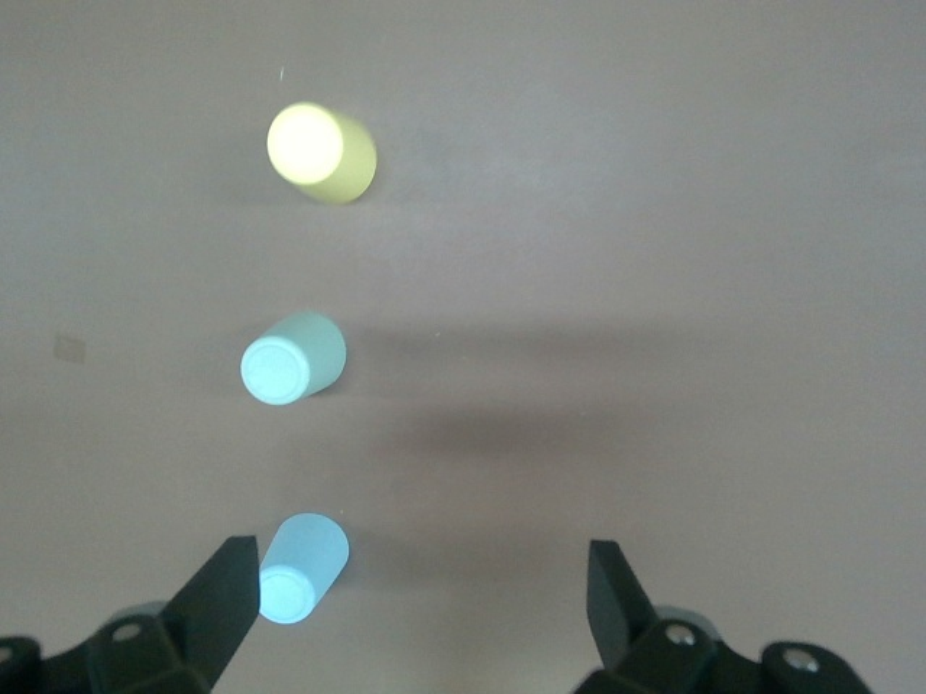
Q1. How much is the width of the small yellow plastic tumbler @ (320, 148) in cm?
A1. 6.2 centimeters

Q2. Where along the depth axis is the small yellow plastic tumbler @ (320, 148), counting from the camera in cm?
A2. 40.7 centimeters

